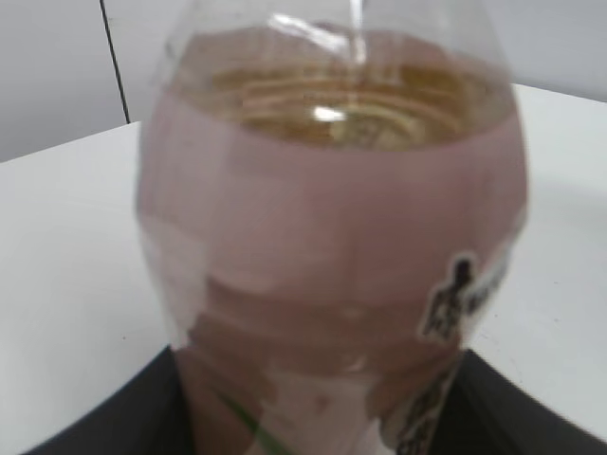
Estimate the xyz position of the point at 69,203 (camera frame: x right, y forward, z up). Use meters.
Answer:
(-0.180, 0.362, 0.007)

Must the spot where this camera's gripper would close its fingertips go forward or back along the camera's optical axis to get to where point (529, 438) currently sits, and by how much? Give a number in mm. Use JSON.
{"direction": "back", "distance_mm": 51}

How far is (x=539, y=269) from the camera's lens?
0.940 feet

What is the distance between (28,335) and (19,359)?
1.7 cm

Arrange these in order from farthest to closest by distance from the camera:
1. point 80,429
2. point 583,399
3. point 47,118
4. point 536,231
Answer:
point 47,118
point 536,231
point 583,399
point 80,429

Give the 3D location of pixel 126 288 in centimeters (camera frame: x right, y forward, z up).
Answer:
(-10.5, 27.8, -4.5)

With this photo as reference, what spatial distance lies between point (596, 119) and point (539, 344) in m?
0.344

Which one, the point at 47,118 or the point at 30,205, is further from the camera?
the point at 47,118

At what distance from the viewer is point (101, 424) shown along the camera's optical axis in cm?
7.4

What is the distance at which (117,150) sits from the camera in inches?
17.27

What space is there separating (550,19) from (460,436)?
1.948ft

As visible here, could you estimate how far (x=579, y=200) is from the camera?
353 millimetres

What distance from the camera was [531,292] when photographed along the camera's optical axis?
27.0 centimetres

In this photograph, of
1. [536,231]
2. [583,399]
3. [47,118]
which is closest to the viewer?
[583,399]

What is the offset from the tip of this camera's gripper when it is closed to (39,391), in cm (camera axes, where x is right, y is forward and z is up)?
(-12.4, 9.7, -4.8)

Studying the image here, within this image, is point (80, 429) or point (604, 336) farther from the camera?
point (604, 336)

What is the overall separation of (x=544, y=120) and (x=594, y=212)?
17.5 cm

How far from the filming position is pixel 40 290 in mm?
277

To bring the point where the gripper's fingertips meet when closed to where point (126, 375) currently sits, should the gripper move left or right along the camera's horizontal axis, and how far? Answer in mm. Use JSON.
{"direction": "left", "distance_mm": 89}

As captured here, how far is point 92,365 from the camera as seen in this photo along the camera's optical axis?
23.0cm

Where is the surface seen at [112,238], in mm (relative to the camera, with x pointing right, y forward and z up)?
(-131, 322, -18)

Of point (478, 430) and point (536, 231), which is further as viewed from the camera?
point (536, 231)

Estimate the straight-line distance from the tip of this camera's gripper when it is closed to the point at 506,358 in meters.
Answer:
0.151

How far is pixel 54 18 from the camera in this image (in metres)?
0.489

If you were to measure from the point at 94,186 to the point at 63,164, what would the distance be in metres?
0.058

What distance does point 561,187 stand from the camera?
0.370 metres

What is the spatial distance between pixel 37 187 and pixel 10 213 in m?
0.039
